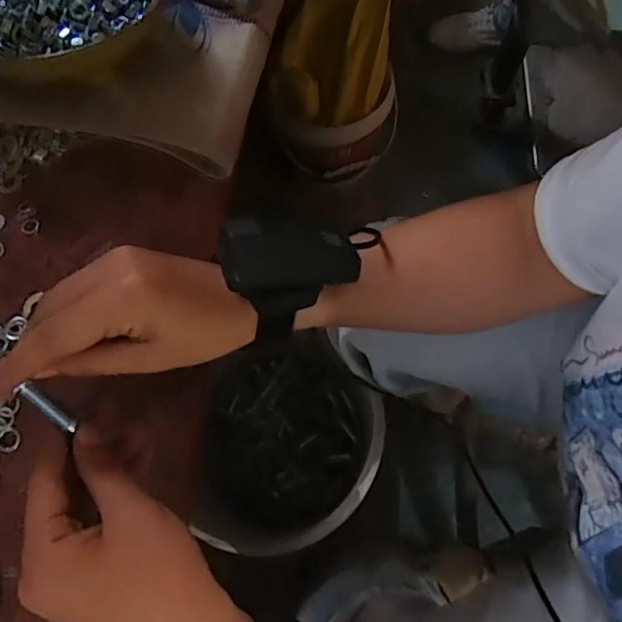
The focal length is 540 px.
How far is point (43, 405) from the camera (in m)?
0.259
